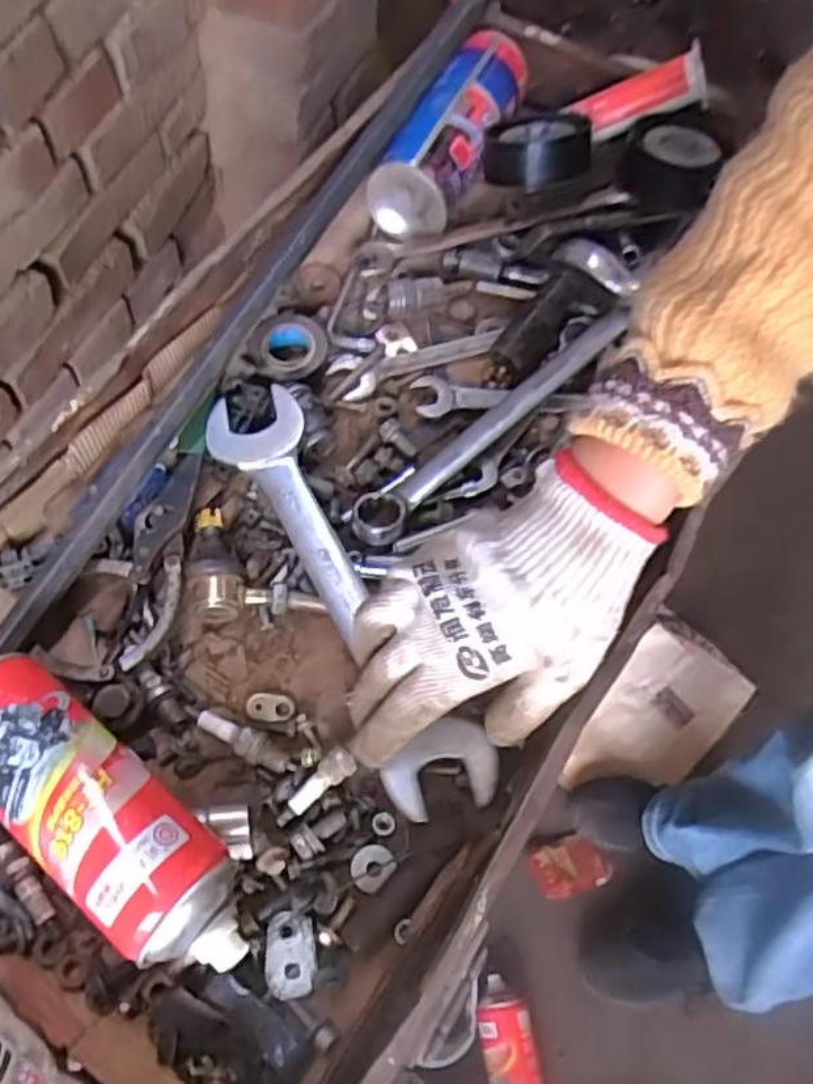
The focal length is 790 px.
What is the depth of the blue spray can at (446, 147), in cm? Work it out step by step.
Edges: (507, 35), (386, 236)
True span ≈ 17.6 cm
Span in pixels = √((507 − 386)² + (236 − 35)²) = 235 px
Distance = focal length × true span ÷ span in pixels = 790 × 17.6 ÷ 235 = 59.2 cm
